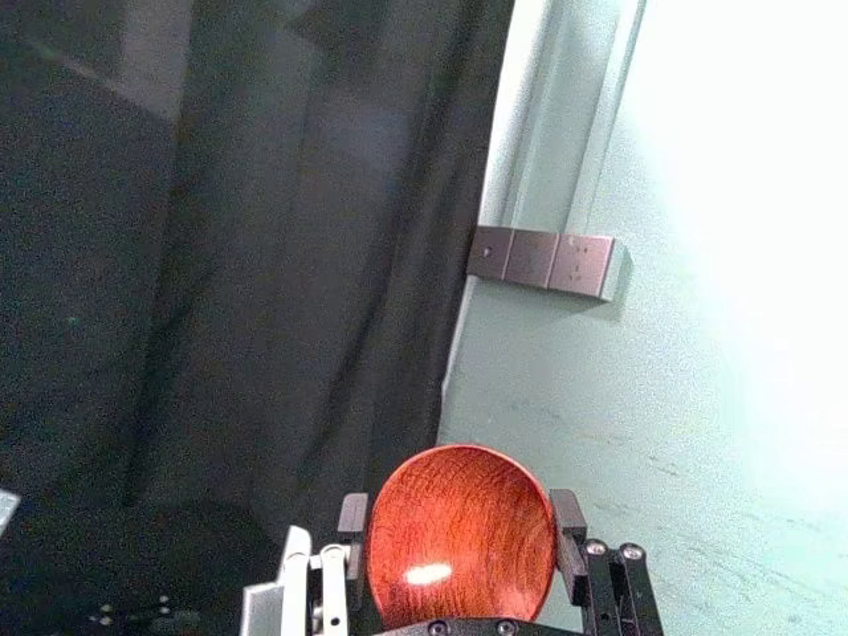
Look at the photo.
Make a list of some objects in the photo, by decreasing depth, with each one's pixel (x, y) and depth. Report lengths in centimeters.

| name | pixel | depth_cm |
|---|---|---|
| black curtain | [231, 322] | 80.3 |
| electrical outlet box | [575, 264] | 77.6 |

